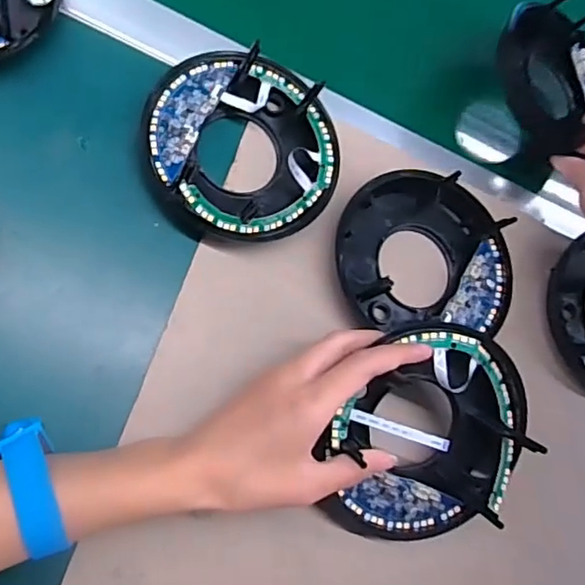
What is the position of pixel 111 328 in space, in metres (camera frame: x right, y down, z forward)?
(-0.108, 0.021, 0.323)

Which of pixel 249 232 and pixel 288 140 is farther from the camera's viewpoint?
pixel 288 140

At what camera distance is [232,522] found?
12.87 inches

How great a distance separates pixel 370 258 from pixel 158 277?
146mm

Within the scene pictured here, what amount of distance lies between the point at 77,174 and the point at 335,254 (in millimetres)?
173

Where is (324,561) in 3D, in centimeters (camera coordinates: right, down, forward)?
(1.7, 15.9, 34.1)

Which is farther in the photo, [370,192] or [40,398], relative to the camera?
[370,192]

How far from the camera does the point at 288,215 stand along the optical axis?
36.9 centimetres

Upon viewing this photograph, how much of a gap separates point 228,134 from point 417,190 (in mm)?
143

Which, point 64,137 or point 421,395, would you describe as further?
point 421,395

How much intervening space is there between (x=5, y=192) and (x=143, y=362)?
5.15 inches

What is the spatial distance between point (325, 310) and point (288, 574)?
15.8 centimetres

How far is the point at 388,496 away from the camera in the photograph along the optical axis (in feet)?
1.138

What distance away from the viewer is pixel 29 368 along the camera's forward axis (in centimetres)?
30.2

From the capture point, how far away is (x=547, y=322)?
0.443m

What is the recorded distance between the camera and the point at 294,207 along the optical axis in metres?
0.371

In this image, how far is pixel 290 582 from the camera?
331 millimetres

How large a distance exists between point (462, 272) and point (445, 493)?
15.0 cm

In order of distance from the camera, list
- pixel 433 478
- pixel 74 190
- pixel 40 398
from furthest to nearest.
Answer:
pixel 433 478 → pixel 74 190 → pixel 40 398

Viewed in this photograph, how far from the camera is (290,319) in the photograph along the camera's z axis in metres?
0.360

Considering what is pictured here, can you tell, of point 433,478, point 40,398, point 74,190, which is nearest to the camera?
point 40,398

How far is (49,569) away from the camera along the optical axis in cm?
27.9

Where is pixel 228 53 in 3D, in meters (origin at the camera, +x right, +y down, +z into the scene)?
(-0.045, -0.161, 0.377)
